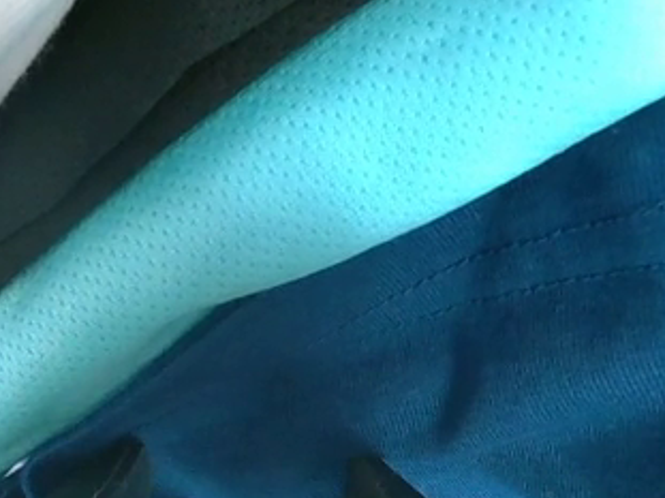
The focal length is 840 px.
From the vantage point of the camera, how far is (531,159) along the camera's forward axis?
0.324ft

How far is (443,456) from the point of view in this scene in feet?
0.455

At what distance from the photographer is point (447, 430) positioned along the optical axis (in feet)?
0.449

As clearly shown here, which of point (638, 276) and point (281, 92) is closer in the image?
point (281, 92)

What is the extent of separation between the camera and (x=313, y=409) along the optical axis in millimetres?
136

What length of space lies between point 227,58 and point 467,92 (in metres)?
0.025

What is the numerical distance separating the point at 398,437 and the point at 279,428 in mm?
20

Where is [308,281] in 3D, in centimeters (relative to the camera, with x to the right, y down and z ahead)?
(-0.3, 0.5, 12.1)

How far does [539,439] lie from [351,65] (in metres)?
0.076

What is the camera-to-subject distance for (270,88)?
0.309 ft

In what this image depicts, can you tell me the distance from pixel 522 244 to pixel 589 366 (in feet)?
0.069

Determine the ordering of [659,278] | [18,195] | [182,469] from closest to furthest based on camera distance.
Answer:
[18,195], [659,278], [182,469]

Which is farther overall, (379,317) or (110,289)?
(379,317)

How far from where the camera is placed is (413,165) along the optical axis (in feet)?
0.314

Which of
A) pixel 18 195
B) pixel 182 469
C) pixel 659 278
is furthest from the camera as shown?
pixel 182 469

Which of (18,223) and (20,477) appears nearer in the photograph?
(18,223)

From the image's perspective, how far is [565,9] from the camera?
89 mm

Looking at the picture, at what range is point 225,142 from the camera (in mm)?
96

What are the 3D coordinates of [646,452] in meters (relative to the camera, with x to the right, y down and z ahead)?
(0.051, 0.033, 0.139)

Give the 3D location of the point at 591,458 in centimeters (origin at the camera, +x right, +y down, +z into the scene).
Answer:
(4.3, 3.5, 14.1)

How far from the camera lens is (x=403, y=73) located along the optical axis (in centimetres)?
9.2

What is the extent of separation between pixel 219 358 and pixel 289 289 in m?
0.016

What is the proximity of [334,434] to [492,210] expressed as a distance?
4.5 centimetres
